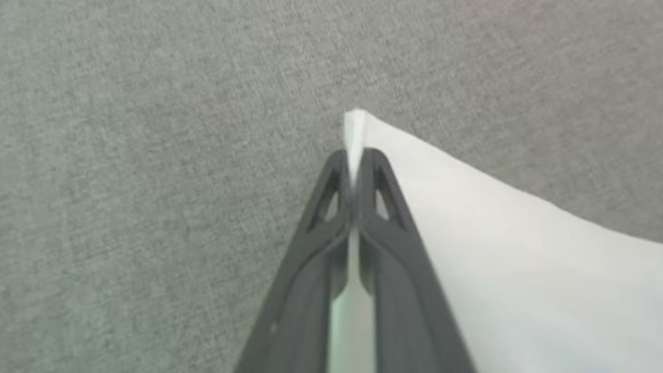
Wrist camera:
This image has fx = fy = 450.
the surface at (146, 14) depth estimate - 6 in
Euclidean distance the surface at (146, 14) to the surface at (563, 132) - 6 in
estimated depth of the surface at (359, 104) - 5 in
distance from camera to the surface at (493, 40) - 6 in
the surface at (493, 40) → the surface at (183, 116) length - 4 in
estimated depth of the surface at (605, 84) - 6 in
